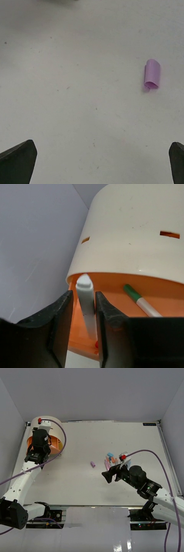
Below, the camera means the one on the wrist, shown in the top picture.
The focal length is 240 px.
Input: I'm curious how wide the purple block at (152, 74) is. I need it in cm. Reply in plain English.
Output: Side to side, the width of the purple block at (152, 74) is about 2.3 cm.
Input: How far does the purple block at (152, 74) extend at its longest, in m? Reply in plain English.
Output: A ruler laid along the purple block at (152, 74) would read about 0.044 m.
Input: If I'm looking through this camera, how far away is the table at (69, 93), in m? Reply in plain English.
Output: The depth of the table at (69, 93) is 0.386 m.
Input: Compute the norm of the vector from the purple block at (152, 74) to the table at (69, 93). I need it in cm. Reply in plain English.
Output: From the purple block at (152, 74) to the table at (69, 93) it is 13.9 cm.
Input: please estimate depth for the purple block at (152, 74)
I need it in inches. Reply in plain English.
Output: The depth of the purple block at (152, 74) is 13.1 in.
